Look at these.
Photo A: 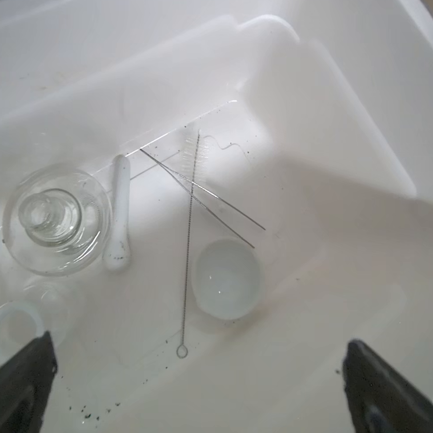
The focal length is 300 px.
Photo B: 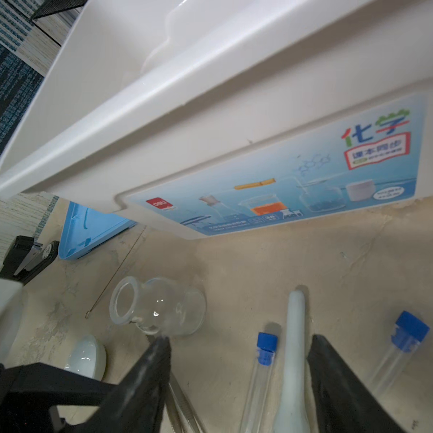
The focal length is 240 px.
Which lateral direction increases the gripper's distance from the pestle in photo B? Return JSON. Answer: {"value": "left"}
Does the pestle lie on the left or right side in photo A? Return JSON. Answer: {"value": "left"}
